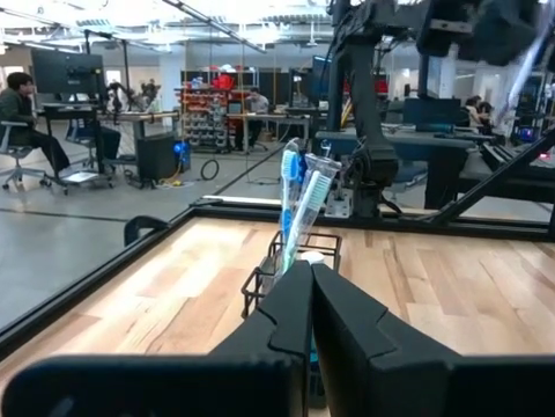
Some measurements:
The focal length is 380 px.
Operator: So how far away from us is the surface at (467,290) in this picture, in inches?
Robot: 20.7 in
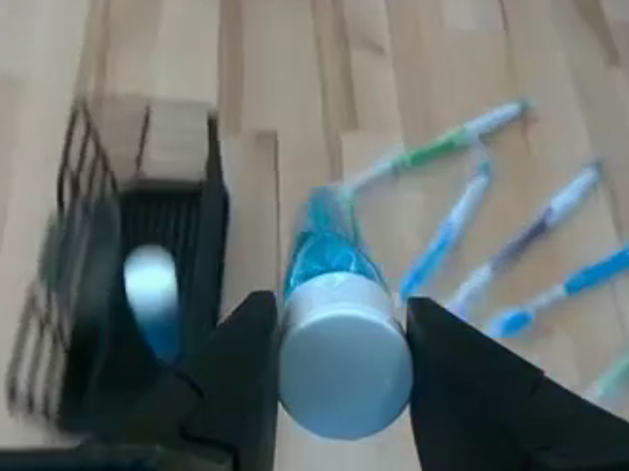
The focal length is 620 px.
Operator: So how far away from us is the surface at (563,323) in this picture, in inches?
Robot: 17.5 in
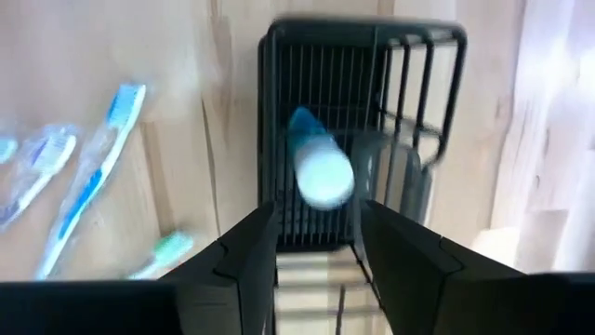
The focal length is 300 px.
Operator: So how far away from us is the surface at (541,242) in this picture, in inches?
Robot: 10.8 in
